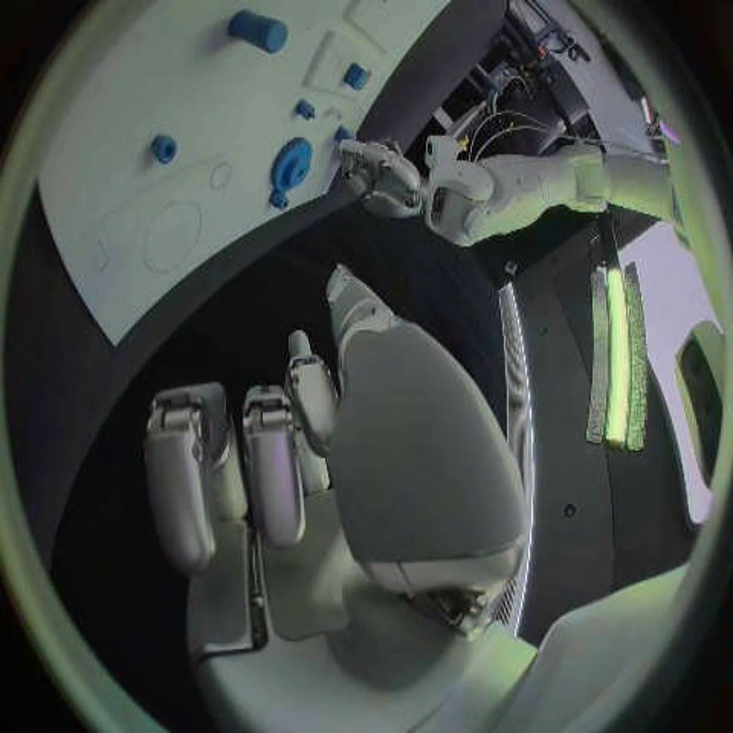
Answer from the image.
the spot at pixel [199, 199] camera depth (m): 0.131
